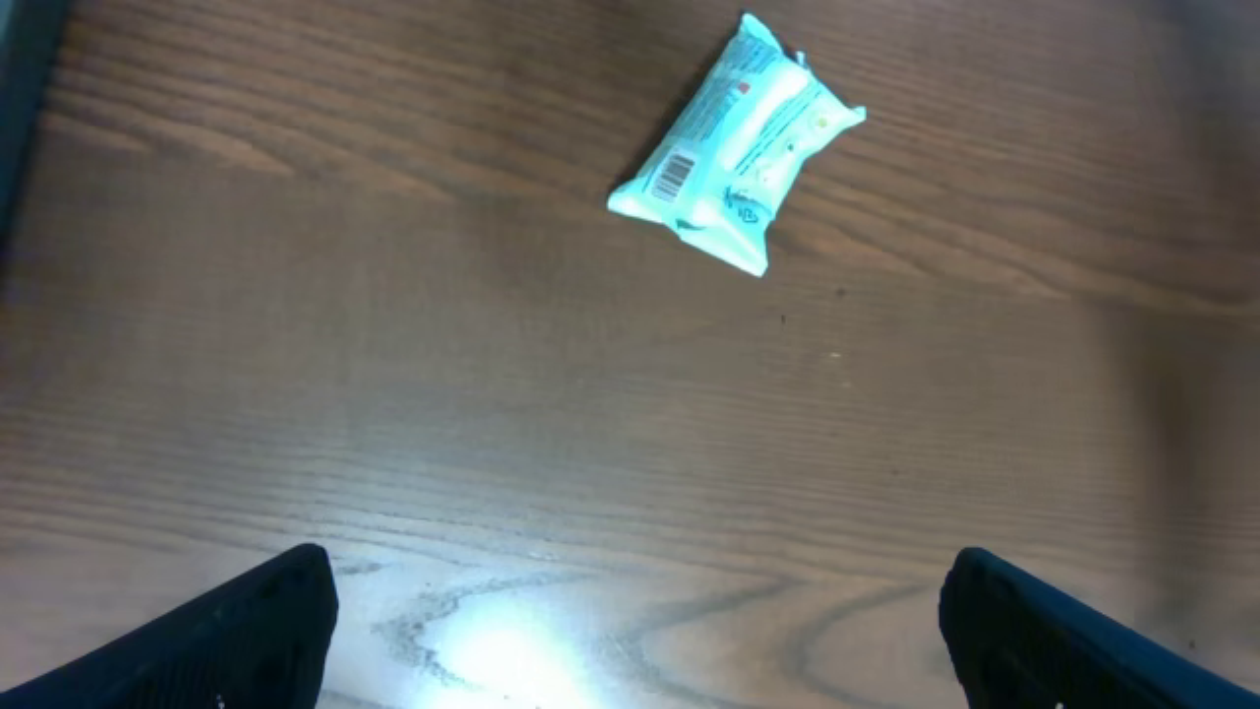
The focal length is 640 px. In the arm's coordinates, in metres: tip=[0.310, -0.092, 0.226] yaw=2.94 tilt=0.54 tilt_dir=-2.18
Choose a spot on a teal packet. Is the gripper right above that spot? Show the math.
Teal packet: at (739, 142)
Spot straight below the gripper: (523, 435)
Gap right in the picture: about 0.100 m
Gap up in the picture: about 0.147 m
Picture right, in the arm's axes = (cos(yaw), sin(yaw)) = (cos(2.94), sin(2.94)) = (-0.980, 0.200)
Picture up, in the arm's axes = (-sin(yaw), cos(yaw)) = (-0.200, -0.980)
Move = gap right * picture right + gap up * picture up = 0.100 * (-0.980, 0.200) + 0.147 * (-0.200, -0.980) = (-0.127, -0.124) m
Target = tip + move = (0.310, -0.092) + (-0.127, -0.124) = (0.183, -0.216) m
Length of the move = sqrt((-0.127)^2 + (-0.124)^2) = 0.177 m
Lined up (within 0.02 m)? 0.177 >= 0.02, so no
